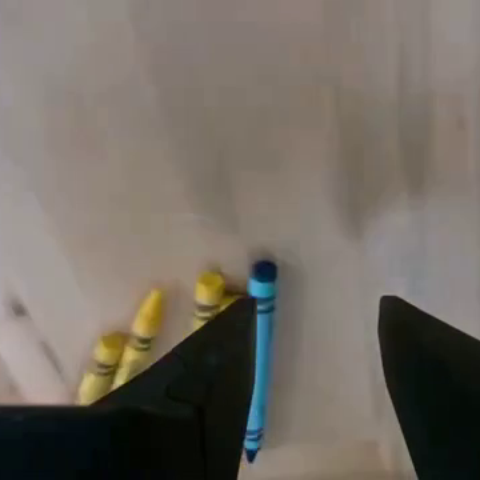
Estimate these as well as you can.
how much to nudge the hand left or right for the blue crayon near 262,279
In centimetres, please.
1.6 centimetres left
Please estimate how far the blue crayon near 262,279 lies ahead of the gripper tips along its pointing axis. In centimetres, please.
2.1 centimetres
